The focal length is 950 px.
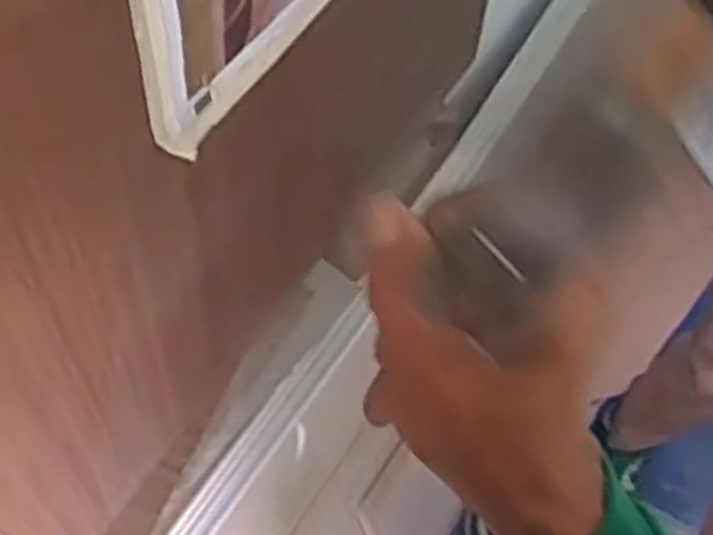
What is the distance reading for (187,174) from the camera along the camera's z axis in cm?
66.7

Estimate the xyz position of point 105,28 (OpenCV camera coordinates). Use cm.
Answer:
(-13.8, -12.9, 51.8)

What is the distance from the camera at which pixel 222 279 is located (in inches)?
32.79

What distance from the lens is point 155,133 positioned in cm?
61.4

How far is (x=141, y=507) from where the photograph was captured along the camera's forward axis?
96.3 centimetres

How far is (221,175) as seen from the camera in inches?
30.13

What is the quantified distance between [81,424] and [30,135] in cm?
30.5

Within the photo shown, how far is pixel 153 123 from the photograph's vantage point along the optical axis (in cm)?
60.9

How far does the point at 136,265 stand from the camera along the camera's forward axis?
0.68 metres

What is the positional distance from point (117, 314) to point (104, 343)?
2.5 cm

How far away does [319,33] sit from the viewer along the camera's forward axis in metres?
0.79

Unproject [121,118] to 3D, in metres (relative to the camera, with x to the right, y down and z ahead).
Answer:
(-0.144, -0.089, 0.572)

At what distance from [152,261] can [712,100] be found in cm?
59.1

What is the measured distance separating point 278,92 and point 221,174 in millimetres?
80

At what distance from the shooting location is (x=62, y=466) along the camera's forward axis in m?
0.74

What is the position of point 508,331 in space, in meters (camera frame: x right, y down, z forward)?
(0.050, 0.022, 0.330)

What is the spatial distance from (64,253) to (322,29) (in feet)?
1.05

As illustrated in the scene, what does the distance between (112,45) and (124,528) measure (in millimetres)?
589
